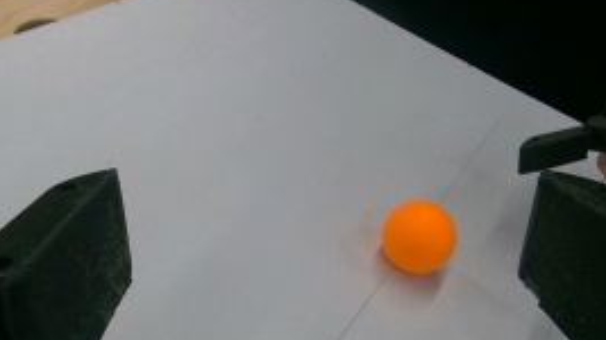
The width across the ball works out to 4 centimetres.
